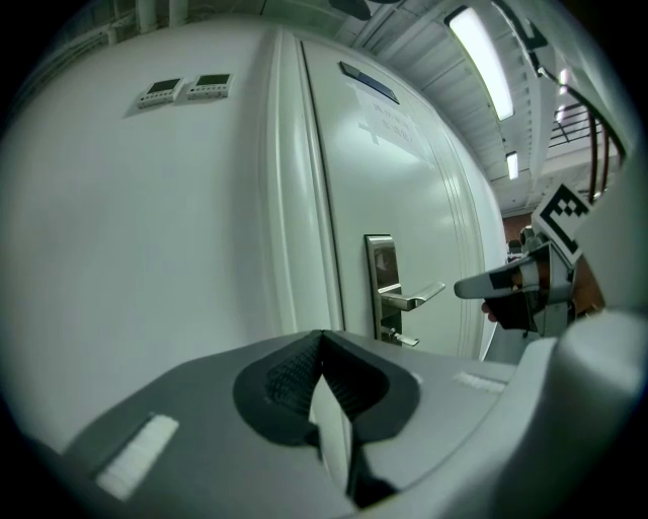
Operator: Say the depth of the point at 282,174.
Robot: 18.9 cm.
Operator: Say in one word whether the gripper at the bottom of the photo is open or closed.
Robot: Open
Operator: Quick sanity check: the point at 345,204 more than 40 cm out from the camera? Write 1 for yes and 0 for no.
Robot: 0
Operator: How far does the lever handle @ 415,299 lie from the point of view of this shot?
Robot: 22.3 cm.
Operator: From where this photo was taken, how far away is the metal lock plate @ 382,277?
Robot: 26.0 cm.
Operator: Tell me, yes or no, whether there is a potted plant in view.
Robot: No, there is no potted plant in view.
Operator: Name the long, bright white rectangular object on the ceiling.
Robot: A ceiling light
